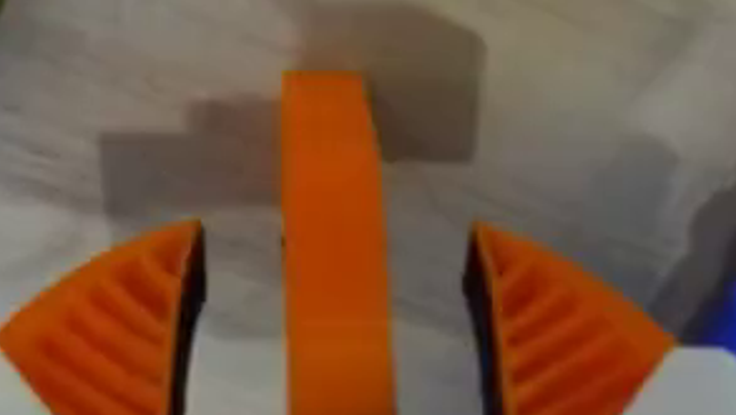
estimated 3D distance, the spot at x=428, y=51 to the spot at x=360, y=275 (millimetres)	86
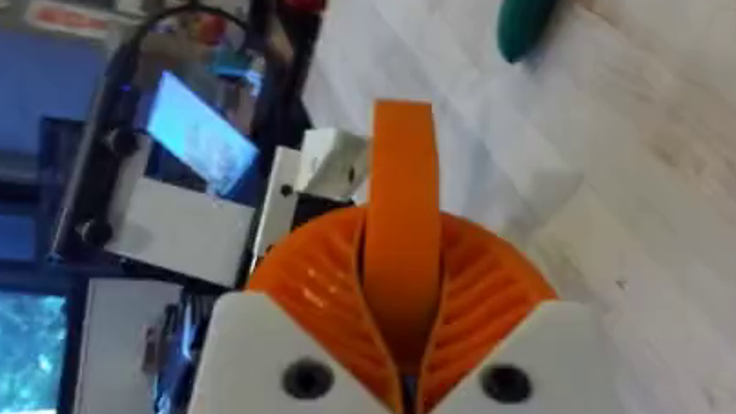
estimated 3D distance, the spot at x=144, y=210 to the spot at x=704, y=84 (millimetres)	355
